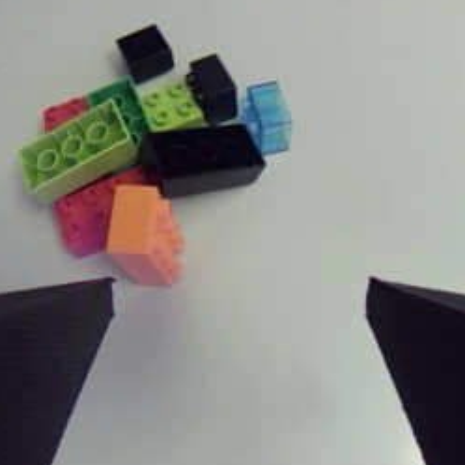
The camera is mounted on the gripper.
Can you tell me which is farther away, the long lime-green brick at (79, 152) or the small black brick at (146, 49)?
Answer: the small black brick
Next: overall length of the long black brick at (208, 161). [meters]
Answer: roughly 0.062 meters
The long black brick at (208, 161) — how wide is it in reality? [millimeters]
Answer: roughly 35 millimeters
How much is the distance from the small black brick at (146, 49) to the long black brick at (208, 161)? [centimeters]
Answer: roughly 10.7 centimeters
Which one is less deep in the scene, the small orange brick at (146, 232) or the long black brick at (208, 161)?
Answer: the small orange brick
